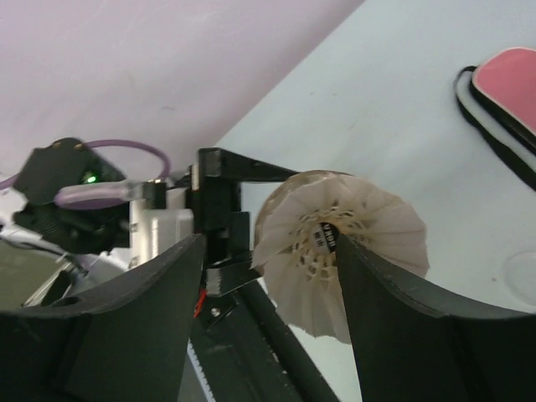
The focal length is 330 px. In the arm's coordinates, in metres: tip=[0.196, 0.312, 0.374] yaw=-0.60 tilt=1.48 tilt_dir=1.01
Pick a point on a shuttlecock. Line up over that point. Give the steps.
Shuttlecock: at (368, 222)
Spot straight below the gripper: (281, 250)
Offset right in the image ~ 0.042 m
Offset up in the image ~ 0.008 m
Image right, in the arm's axes = (cos(yaw), sin(yaw)) = (cos(-0.60), sin(-0.60)) = (0.825, -0.565)
Image up, in the arm's axes = (-sin(yaw), cos(yaw)) = (0.565, 0.825)
Move = offset right * image right + offset up * image up = 0.042 * (0.825, -0.565) + 0.008 * (0.565, 0.825) = (0.039, -0.017) m
Goal = tip + move = (0.196, 0.312) + (0.039, -0.017) = (0.235, 0.295) m
Length of the move = sqrt(0.039**2 + (-0.017)**2) = 0.043 m
Lined up already (within 0.02 m)? 0.043 >= 0.02, so no
